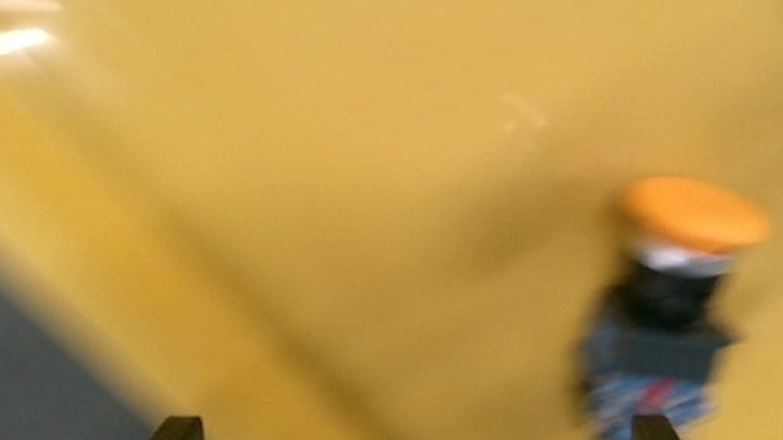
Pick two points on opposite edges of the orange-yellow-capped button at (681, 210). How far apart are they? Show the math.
Physical size ≈ 4.0 cm
Opposite edges: (624, 193), (766, 236)
Apparent size = √((766 - 624)² + (236 - 193)²) = 148 px
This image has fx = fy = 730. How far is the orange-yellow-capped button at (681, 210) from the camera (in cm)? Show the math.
Distance from the camera = focal length × physical size / apparent size = 730 × 4.0 / 148 = 19.7 cm
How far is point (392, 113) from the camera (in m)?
0.213
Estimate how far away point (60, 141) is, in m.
0.205
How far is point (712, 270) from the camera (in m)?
0.196
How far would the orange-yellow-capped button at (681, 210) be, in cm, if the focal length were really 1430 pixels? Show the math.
Distance from the camera = focal length × physical size / apparent size = 1430 × 4.0 / 148 = 38.6 cm
